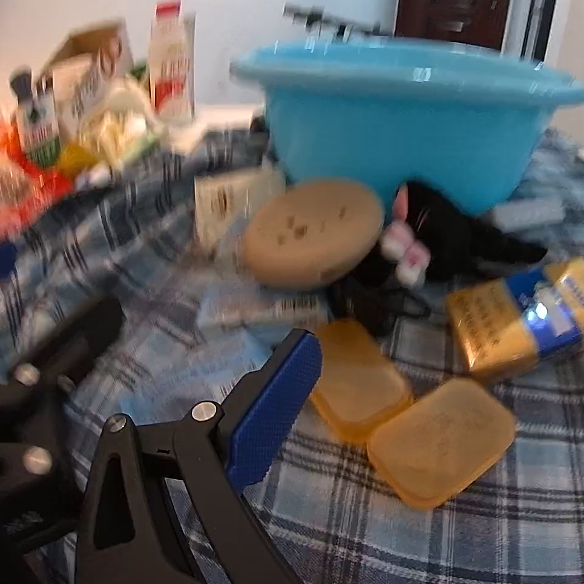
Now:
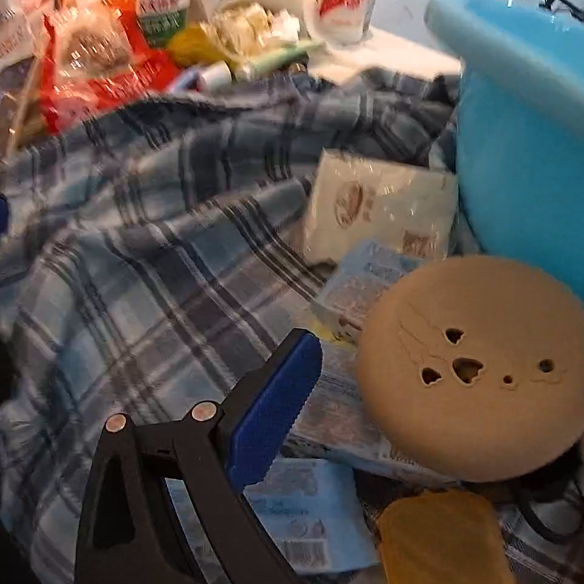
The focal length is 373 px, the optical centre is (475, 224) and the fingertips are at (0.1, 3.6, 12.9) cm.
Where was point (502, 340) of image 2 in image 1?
[317, 211]
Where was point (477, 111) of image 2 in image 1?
[281, 116]
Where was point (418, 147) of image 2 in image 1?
[252, 163]
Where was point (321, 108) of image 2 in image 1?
[183, 165]
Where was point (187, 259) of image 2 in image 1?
[129, 285]
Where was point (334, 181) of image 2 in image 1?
[206, 193]
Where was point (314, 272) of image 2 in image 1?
[211, 257]
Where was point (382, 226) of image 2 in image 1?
[242, 208]
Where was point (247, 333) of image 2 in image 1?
[183, 303]
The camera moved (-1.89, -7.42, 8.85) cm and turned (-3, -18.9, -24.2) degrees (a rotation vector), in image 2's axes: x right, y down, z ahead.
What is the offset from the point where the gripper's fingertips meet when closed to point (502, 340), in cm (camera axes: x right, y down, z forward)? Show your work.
Match in image 1: (317, 211)
Lens distortion: too large to triangulate
Estimated depth ≈ 11.3 cm
Right of the camera = (x − centre x) × depth ÷ focal length = (502 − 475) × 11.3 ÷ 373 = 0.8 cm
Down from the camera = (y − centre y) × depth ÷ focal length = (340 − 224) × 11.3 ÷ 373 = 3.5 cm
From the fingertips = (right, down, depth) − fingertips = (0.8, 3.5, 11.3) − (0.1, 3.6, 12.9) = (0.7, -0.1, -1.6) cm
Is that point where the fingertips would close? yes
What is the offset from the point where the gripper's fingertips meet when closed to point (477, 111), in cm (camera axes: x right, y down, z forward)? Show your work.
Match in image 1: (281, 116)
Lens distortion: too large to triangulate
Estimated depth ≈ 15.7 cm
Right of the camera = (x − centre x) × depth ÷ focal length = (477 − 475) × 15.7 ÷ 373 = 0.1 cm
Down from the camera = (y − centre y) × depth ÷ focal length = (111 − 224) × 15.7 ÷ 373 = -4.8 cm
From the fingertips = (right, down, depth) − fingertips = (0.1, -4.8, 15.7) − (0.1, 3.6, 12.9) = (0.0, -8.4, 2.8) cm
Is that point where the fingertips would close? no
